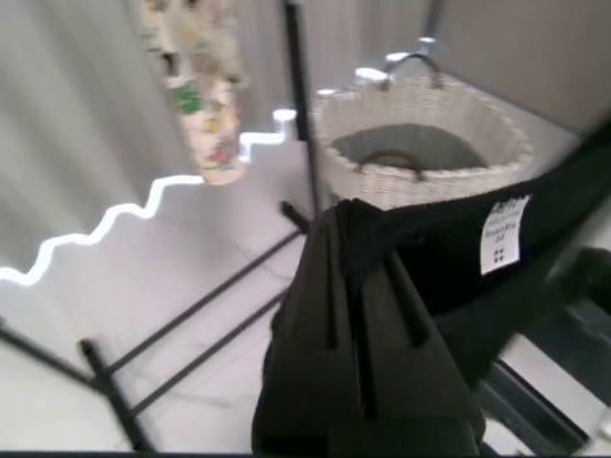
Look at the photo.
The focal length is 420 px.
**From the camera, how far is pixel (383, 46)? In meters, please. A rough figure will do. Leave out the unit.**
1.78

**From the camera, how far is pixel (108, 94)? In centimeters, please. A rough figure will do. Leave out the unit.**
119

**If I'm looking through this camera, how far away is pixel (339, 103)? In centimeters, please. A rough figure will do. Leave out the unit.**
108

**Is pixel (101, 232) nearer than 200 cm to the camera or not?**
Yes

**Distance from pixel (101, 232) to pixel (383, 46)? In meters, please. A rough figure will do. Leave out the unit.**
1.35

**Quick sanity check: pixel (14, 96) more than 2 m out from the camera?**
No

